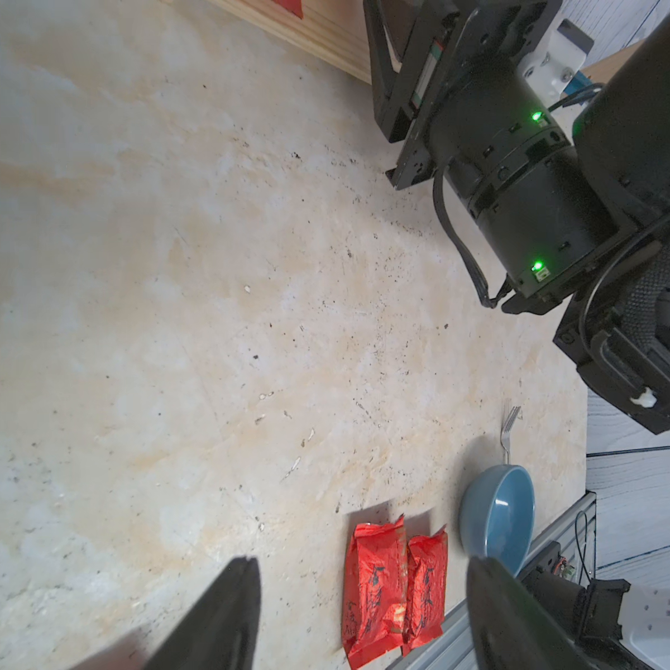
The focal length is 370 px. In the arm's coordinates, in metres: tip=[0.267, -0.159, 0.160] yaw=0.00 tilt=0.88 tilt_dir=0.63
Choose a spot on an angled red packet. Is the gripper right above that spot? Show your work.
Angled red packet: at (376, 564)
Spot straight below the gripper: (162, 456)
Offset right in the image ≈ 0.146 m
Offset up in the image ≈ -0.099 m
Image right, in the arm's axes = (cos(yaw), sin(yaw)) = (cos(0.00), sin(0.00)) = (1.000, 0.000)
Image up, in the arm's axes = (-sin(yaw), cos(yaw)) = (0.000, 1.000)
Move = offset right · image right + offset up · image up = 0.146 · (1.000, 0.000) + (-0.099) · (0.000, 1.000) = (0.146, -0.099) m
New position = tip + move = (0.267, -0.159) + (0.146, -0.099) = (0.413, -0.258) m
Distance to move = √(0.146² + (-0.099)²) = 0.176 m
Lined up (within 0.02 m)? 0.176 ≥ 0.02, so no
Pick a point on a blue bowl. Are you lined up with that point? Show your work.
Blue bowl: at (483, 512)
Spot straight below the gripper: (162, 456)
Offset right in the image ≈ 0.284 m
Offset up in the image ≈ -0.095 m
Image right, in the arm's axes = (cos(yaw), sin(yaw)) = (cos(0.00), sin(0.00)) = (1.000, 0.000)
Image up, in the arm's axes = (-sin(yaw), cos(yaw)) = (0.000, 1.000)
Move = offset right · image right + offset up · image up = 0.284 · (1.000, 0.000) + (-0.095) · (0.000, 1.000) = (0.284, -0.095) m
New position = tip + move = (0.267, -0.159) + (0.284, -0.095) = (0.551, -0.254) m
Distance to move = √(0.284² + (-0.095)²) = 0.299 m
Lined up (within 0.02 m)? 0.299 ≥ 0.02, so no
